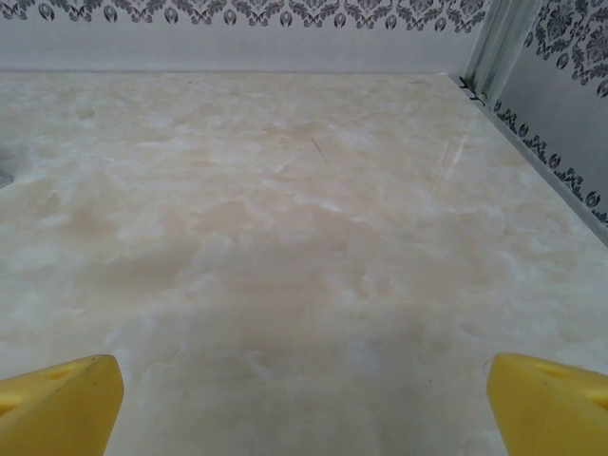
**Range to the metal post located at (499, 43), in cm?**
43.3 cm

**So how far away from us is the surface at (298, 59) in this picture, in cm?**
42.8 cm

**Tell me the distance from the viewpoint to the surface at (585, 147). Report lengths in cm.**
34.7 cm

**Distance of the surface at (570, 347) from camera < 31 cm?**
Yes

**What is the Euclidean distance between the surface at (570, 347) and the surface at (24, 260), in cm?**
30.3 cm

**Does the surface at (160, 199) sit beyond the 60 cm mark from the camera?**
No

